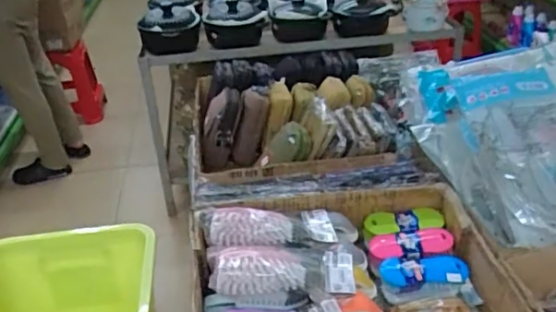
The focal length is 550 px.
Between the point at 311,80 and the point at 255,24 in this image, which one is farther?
the point at 255,24

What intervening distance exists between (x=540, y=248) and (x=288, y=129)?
1.748 ft

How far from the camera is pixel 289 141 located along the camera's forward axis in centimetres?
116.4

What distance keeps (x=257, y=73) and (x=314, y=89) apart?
0.605ft

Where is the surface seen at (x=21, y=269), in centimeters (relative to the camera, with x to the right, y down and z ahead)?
(-57.6, 25.4, 124.5)

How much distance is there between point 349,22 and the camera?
2.062 metres

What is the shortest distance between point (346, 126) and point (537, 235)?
428 millimetres

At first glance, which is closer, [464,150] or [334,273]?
[334,273]

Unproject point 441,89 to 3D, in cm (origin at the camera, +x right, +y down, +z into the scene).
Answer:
(36.1, -14.7, 121.8)

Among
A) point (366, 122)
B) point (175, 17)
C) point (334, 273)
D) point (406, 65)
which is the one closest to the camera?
point (334, 273)

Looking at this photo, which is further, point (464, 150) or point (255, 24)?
point (255, 24)

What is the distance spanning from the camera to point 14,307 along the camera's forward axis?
1268 mm

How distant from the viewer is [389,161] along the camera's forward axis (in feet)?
3.735

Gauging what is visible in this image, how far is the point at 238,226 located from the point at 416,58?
2.682ft

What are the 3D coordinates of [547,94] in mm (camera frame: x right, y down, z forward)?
(497, -113, 1023)

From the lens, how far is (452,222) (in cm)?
101.8

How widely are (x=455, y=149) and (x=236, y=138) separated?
0.511 metres

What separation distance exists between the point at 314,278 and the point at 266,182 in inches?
12.23

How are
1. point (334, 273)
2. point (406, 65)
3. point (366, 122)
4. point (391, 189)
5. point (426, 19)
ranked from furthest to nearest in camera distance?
point (426, 19) > point (406, 65) > point (366, 122) > point (391, 189) > point (334, 273)

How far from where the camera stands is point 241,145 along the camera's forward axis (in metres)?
1.335

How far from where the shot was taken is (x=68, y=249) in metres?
1.227

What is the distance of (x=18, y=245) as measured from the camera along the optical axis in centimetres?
122.9

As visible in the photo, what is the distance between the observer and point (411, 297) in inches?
36.66
